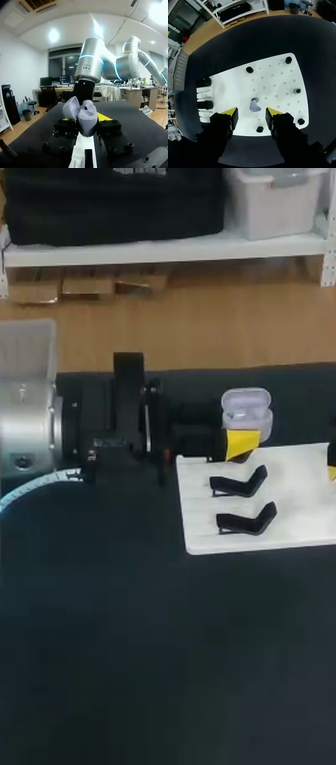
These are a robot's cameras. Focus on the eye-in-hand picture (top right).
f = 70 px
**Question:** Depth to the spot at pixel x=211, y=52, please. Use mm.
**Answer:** It's roughly 218 millimetres from the lens.

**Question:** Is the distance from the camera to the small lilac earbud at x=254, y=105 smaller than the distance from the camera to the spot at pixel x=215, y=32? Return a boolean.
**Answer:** True

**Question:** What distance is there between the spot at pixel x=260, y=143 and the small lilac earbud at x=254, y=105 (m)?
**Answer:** 0.11 metres or so.

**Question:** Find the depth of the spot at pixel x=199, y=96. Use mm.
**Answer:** Around 194 millimetres.

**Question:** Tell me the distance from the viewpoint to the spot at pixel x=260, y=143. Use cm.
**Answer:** Approximately 13 centimetres.

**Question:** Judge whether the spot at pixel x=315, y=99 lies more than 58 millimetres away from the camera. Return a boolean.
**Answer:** True

